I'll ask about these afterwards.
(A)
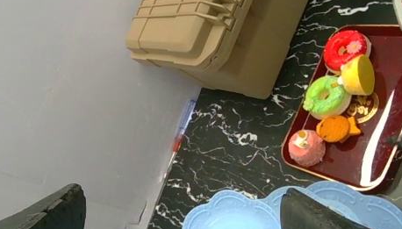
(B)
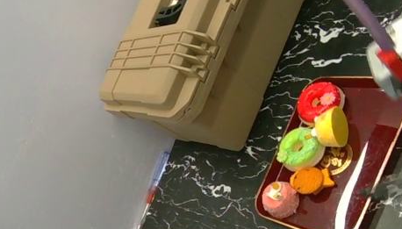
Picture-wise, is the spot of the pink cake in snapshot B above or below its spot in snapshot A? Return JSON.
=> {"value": "below"}
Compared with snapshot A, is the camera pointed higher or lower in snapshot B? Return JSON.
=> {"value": "higher"}
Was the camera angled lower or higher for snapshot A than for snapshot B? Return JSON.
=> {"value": "lower"}
